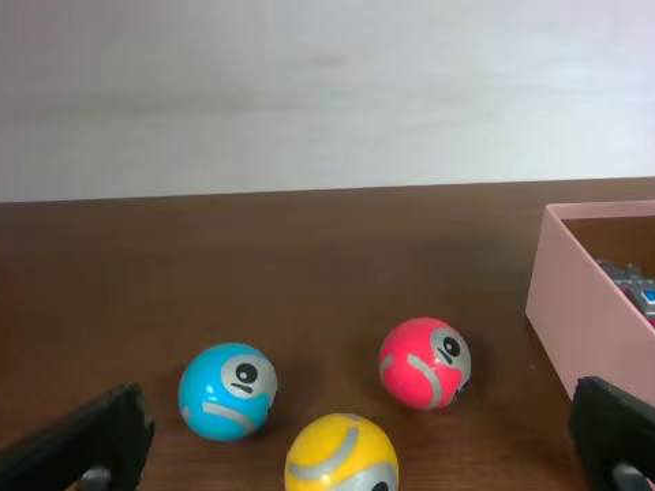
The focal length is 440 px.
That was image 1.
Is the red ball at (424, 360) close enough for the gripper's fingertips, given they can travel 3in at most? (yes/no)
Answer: No
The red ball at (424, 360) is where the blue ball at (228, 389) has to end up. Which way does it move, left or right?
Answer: right
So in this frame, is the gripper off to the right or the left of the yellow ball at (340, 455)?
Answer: right
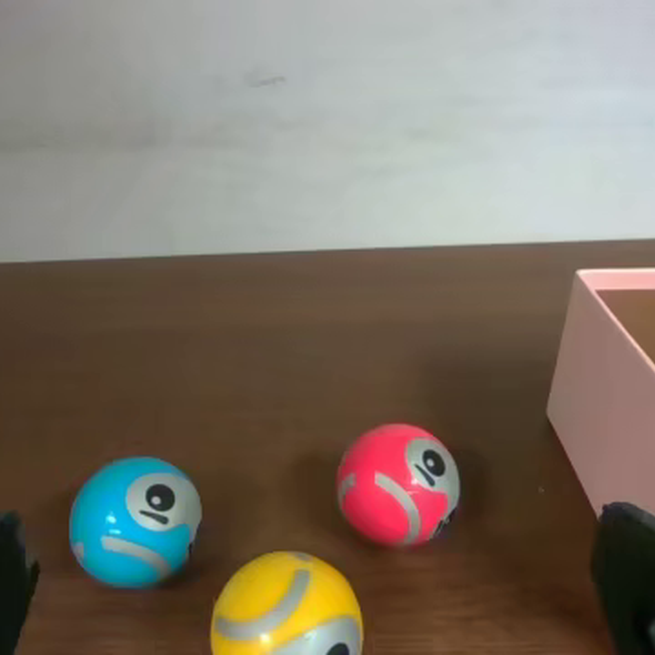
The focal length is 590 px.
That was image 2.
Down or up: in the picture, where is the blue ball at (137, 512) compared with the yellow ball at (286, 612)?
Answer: up
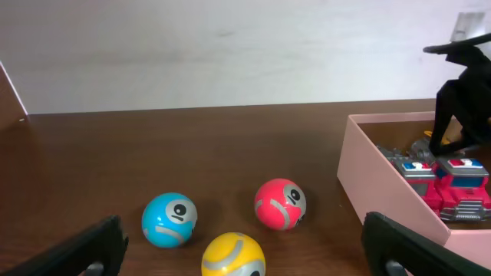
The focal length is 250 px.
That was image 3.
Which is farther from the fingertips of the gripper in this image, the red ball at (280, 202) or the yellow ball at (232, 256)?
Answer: red ball
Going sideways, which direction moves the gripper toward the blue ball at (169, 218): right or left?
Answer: left
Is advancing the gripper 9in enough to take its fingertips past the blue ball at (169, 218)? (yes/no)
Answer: Yes
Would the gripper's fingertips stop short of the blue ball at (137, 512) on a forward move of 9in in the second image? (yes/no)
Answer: No
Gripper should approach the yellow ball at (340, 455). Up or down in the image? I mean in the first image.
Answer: down
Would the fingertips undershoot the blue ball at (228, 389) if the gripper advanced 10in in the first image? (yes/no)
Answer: No
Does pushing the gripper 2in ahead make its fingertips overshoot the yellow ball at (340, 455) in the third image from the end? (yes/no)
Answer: No
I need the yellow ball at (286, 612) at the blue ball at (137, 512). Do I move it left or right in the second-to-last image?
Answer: left
